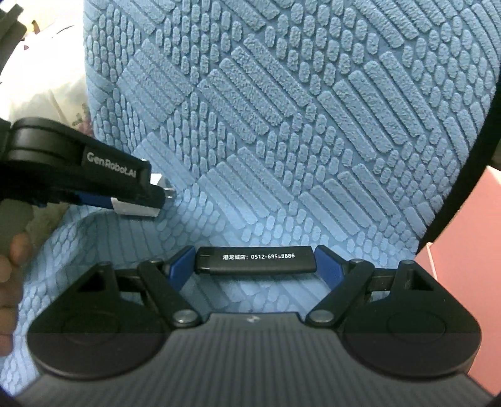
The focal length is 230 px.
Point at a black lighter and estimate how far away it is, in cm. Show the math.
Location: (255, 260)
Edges: (255, 247), (255, 275)
Apparent size = 275 - 247 = 28 px
Real size ≈ 1.6 cm
Distance = focal length · real size / apparent size = 230 · 1.6 / 28 = 13.1 cm
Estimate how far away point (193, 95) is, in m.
0.16
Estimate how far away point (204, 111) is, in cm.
16.1
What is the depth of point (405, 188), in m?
0.14
